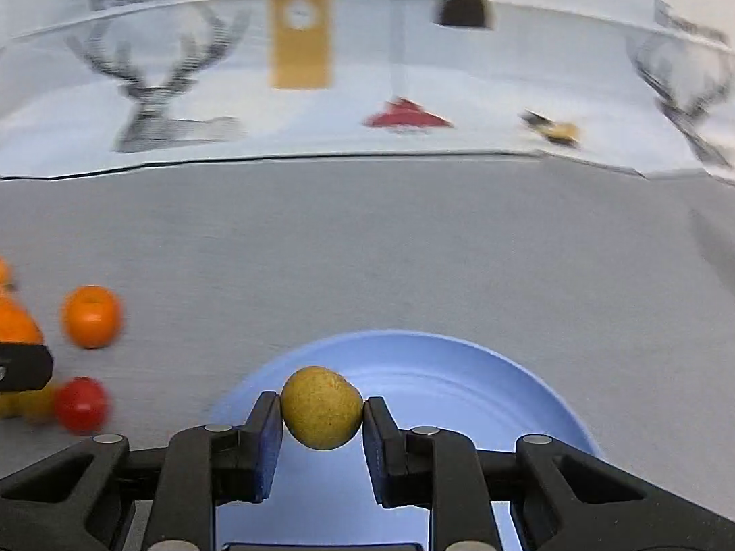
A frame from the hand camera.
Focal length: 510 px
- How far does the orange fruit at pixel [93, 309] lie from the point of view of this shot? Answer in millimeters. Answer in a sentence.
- The orange fruit at pixel [93, 309] sits 282 mm from the camera.
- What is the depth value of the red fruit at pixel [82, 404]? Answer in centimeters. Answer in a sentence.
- Looking through the camera, the red fruit at pixel [82, 404] is about 24.0 cm away.
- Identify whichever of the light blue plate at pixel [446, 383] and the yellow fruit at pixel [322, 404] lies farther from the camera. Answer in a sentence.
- Comparing the yellow fruit at pixel [322, 404] and the light blue plate at pixel [446, 383], the more distant object is the light blue plate.
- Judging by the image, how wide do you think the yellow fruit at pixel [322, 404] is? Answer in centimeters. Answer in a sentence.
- The yellow fruit at pixel [322, 404] is roughly 2.4 cm across.
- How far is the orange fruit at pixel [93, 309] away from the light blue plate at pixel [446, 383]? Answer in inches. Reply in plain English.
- Straight-line distance, the orange fruit at pixel [93, 309] to the light blue plate at pixel [446, 383]: 8.2 in.
